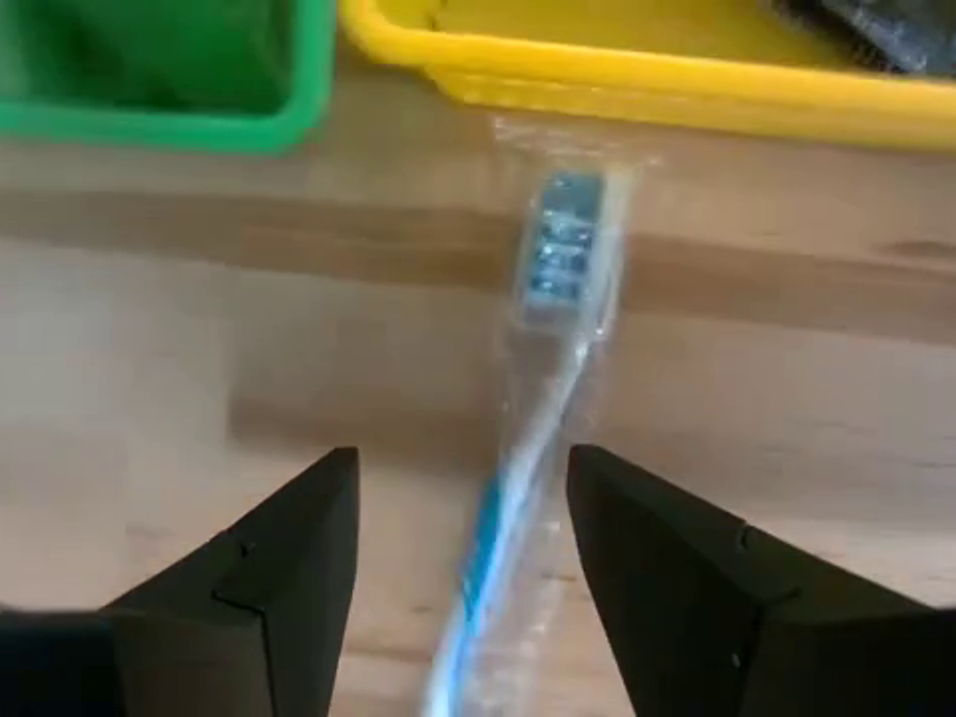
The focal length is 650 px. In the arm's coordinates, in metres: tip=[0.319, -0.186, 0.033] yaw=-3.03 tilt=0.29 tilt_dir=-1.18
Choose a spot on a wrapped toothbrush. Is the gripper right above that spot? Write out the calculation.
Wrapped toothbrush: pixel (530, 421)
Where the gripper would land: (472, 423)
Error right in the picture: about 0.013 m
Error up in the picture: about 0.001 m
Picture right, in the arm's axes = (cos(yaw), sin(yaw)) = (cos(-3.03), sin(-3.03)) = (-0.994, -0.111)
Picture up, in the arm's axes = (-sin(yaw), cos(yaw)) = (0.111, -0.994)
Move = error right * picture right + error up * picture up = 0.013 * (-0.994, -0.111) + 0.001 * (0.111, -0.994) = (-0.013, -0.002) m
New position = tip + move = (0.319, -0.186) + (-0.013, -0.002) = (0.306, -0.188) m
Length of the move = sqrt((-0.013)^2 + (-0.002)^2) = 0.013 m
Lined up (within 0.02 m)? 0.013 < 0.02, so yes
